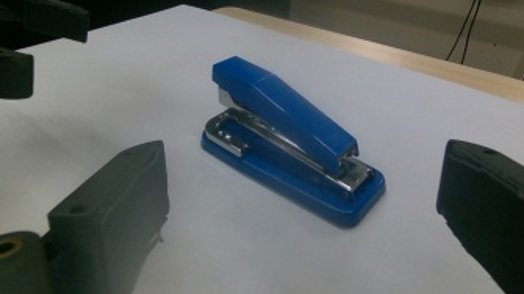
would the blue stapler seen at x=272, y=136 be more than 10 cm across
Answer in JSON.
Answer: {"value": false}
Longest visible extent of the blue stapler seen at x=272, y=136? Answer in cm. Answer in JSON.
Answer: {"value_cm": 13}
Where along the depth axis is the blue stapler seen at x=272, y=136, counting from the camera? Answer in cm. Answer in JSON.
Answer: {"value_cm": 22}
